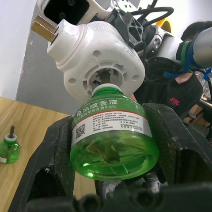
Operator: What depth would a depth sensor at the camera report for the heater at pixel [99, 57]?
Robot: 0.115 metres
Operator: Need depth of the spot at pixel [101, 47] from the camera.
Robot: 0.112 metres
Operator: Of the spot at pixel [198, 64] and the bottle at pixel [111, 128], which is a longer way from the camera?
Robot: the spot at pixel [198, 64]
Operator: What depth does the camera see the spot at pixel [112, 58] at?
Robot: 0.118 metres
